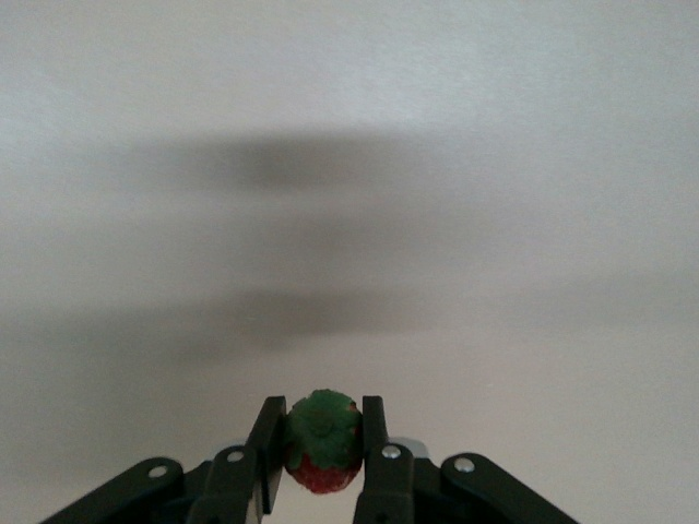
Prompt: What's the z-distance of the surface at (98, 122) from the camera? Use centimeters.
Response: 24.9 centimeters.

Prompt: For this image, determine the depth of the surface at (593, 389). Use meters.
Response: 0.290 meters.

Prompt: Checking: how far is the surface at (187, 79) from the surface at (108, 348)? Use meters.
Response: 0.192 meters.

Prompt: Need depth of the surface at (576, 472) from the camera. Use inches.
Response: 12.3 inches.

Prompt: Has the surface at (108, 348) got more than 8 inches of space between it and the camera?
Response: Yes.

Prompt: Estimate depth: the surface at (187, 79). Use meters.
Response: 0.240 meters.

